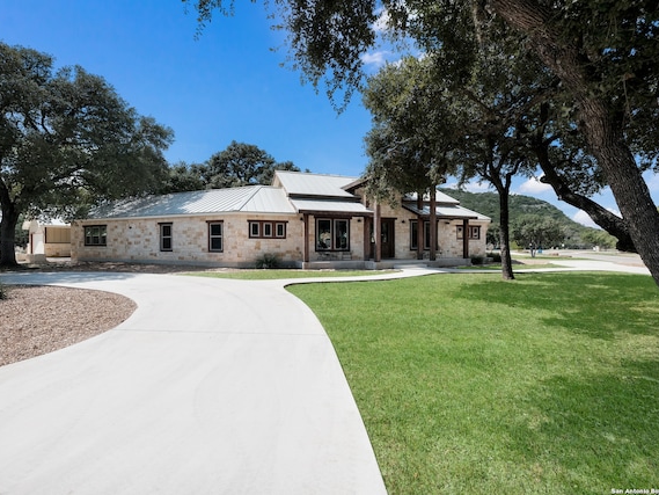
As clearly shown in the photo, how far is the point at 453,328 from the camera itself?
636cm

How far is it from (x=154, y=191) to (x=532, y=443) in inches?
1263

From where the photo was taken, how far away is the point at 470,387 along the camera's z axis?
3.81m

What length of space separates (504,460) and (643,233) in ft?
12.3

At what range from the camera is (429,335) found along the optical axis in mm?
5900

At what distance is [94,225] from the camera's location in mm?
23590

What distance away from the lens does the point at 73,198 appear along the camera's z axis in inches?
779

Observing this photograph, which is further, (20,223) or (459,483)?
(20,223)

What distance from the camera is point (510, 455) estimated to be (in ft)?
8.58

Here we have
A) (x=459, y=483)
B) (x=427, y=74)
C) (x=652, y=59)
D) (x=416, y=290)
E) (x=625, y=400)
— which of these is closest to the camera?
(x=459, y=483)

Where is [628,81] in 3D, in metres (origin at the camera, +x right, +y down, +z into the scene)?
(4.55, -2.52, 5.18)

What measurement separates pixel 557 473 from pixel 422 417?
42.1 inches

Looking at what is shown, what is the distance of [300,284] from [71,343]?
7329mm

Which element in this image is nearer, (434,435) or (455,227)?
(434,435)

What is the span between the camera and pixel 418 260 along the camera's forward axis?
67.8 feet

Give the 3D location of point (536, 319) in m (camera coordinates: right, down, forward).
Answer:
(4.36, 1.50, 7.19)

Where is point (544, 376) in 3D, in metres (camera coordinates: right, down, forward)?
(2.63, 1.56, 4.18)

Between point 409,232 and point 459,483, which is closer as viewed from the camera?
point 459,483

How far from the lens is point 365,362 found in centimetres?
463

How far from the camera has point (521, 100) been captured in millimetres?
10206

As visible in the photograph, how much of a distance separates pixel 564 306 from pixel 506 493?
25.4 feet

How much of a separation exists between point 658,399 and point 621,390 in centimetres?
31

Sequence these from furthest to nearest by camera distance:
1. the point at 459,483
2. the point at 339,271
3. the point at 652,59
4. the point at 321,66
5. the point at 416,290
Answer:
the point at 339,271 → the point at 416,290 → the point at 321,66 → the point at 652,59 → the point at 459,483
